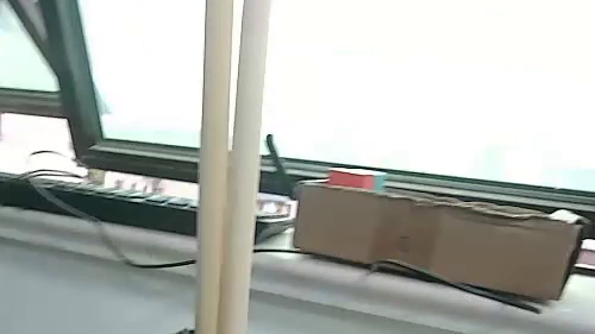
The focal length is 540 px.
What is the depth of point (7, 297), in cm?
51.7
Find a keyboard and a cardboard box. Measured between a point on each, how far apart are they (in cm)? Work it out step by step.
Keyboard: pixel (157, 212), depth ≈ 41.8 cm
Cardboard box: pixel (508, 250), depth ≈ 32.2 cm
Offset across the image ≈ 22.9 cm
Depth offset = 41.8 - 32.2 = 9.6 cm
Total distance = √(offset across the image² + depth offset²) = √(22.9² + 9.6²) = 24.8 cm
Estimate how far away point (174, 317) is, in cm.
45.5
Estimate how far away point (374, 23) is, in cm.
66.8
